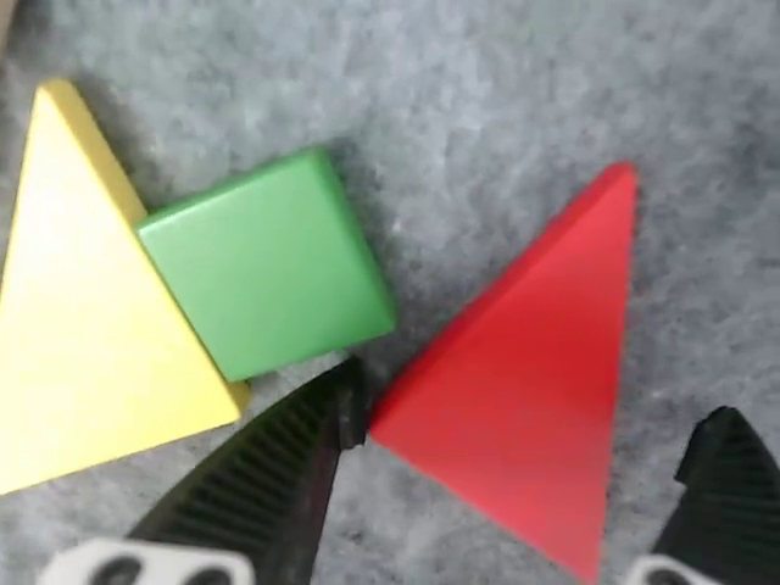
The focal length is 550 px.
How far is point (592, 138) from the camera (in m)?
0.098
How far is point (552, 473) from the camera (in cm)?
11.8
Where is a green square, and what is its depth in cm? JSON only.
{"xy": [263, 258], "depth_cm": 9.8}
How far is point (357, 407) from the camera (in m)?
0.115
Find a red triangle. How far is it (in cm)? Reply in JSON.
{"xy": [500, 413], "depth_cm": 11.2}
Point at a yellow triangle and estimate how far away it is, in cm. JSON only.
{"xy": [110, 377], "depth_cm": 11.1}
